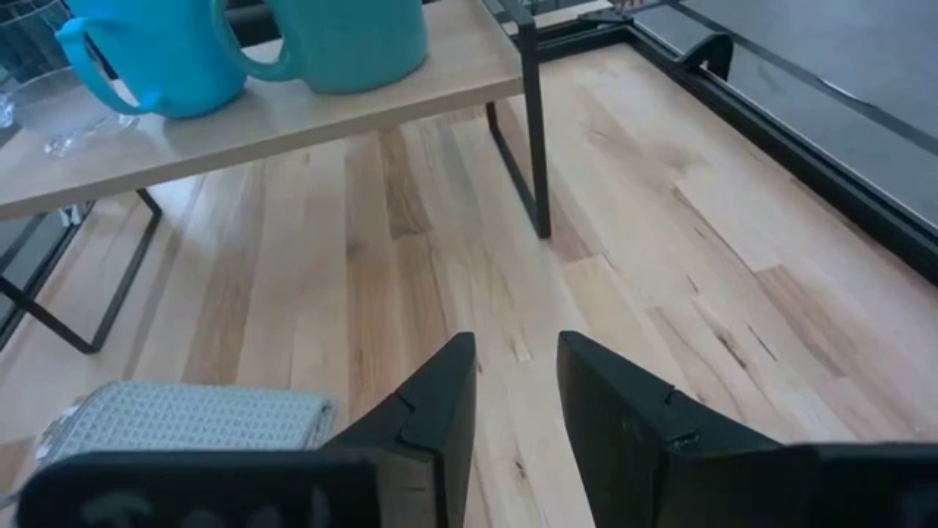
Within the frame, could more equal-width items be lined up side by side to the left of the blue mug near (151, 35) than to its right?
no
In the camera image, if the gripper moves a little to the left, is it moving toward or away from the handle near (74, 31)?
toward
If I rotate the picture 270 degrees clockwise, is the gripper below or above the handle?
above
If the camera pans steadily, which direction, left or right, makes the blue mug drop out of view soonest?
right
